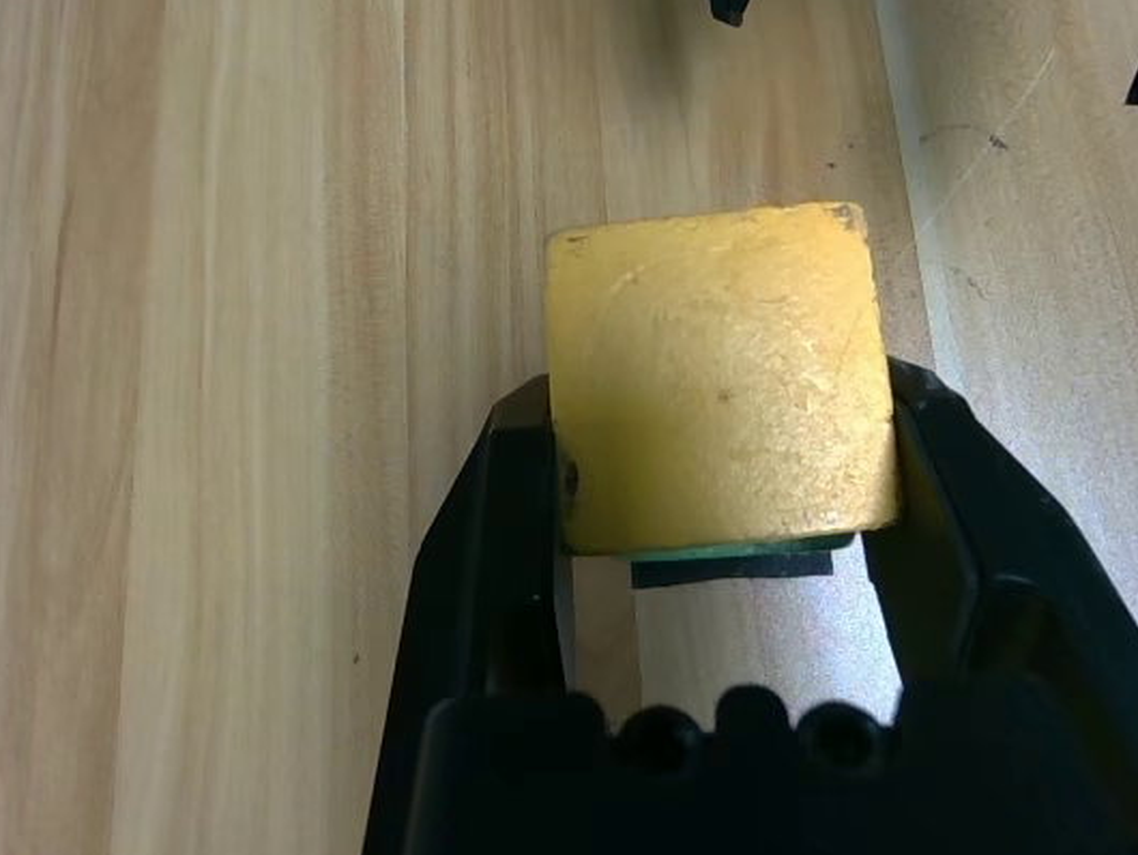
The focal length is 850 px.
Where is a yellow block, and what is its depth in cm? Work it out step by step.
Position in the image: (724, 398)
Edges: (553, 398), (886, 363)
Apparent span = sqrt((886 - 553)^2 + (398 - 363)^2) = 335 px
Real span: about 4.1 cm
Depth = focal length * real span / apparent span = 850 * 4.1 / 335 = 10.4 cm
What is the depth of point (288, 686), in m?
0.214
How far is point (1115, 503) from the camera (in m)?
0.201
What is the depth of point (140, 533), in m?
0.227
